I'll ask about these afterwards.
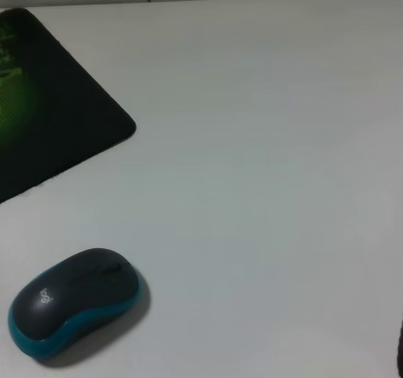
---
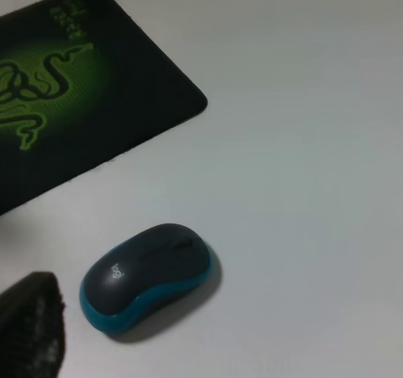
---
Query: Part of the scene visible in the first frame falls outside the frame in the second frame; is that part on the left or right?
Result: Right
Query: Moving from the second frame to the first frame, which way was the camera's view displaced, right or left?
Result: Right
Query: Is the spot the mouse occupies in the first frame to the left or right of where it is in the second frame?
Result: Left
